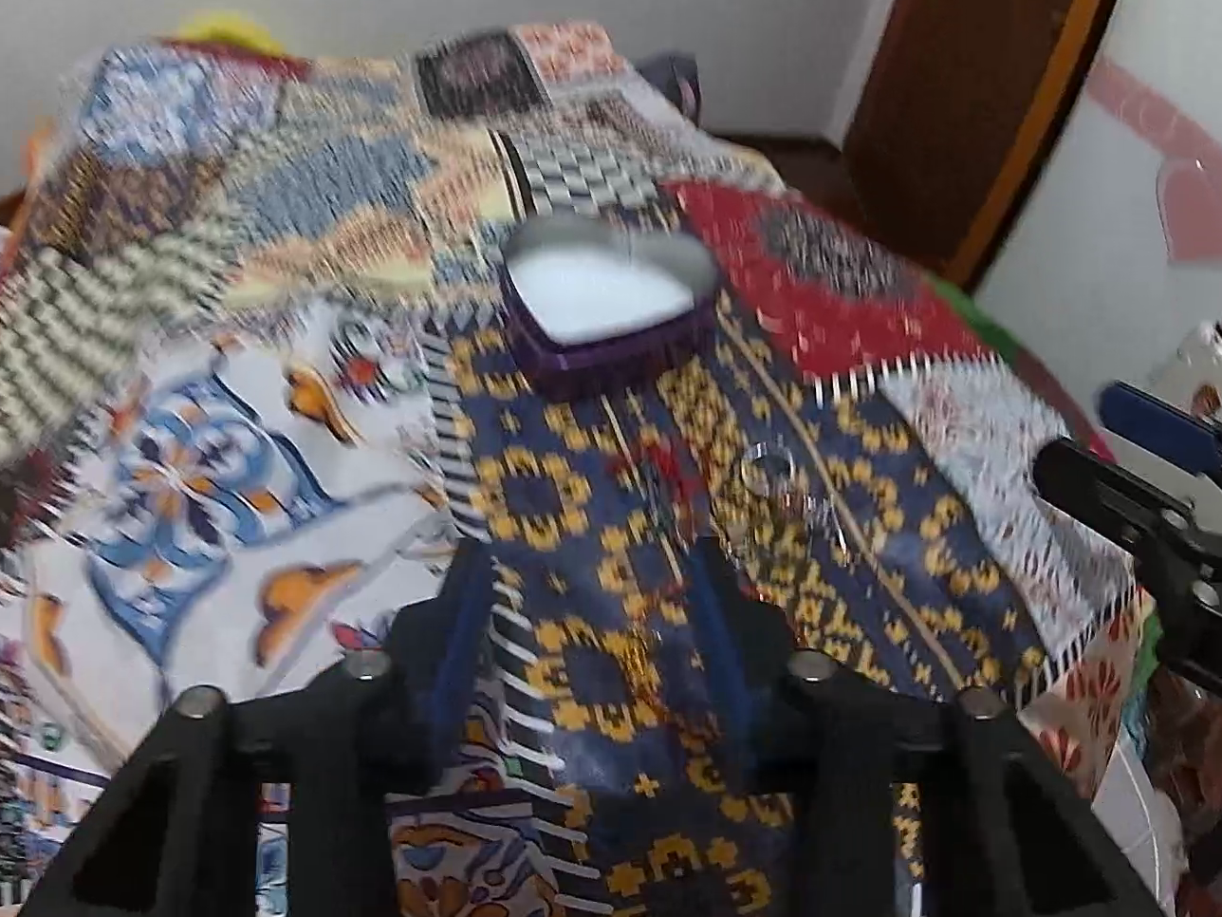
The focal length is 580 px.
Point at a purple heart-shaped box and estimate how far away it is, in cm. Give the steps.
Pixel: (607, 308)
Opposite edges: (506, 314), (716, 289)
Span in the image = sqrt((716 - 506)^2 + (314 - 289)^2) = 211 px
True span: about 9.0 cm
Depth = focal length * true span / span in the image = 580 * 9.0 / 211 = 24.7 cm
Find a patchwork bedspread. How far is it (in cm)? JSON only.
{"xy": [254, 393], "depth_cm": 19.0}
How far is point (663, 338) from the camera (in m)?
0.235
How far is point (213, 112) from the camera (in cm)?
42.6
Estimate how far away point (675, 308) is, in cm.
23.2
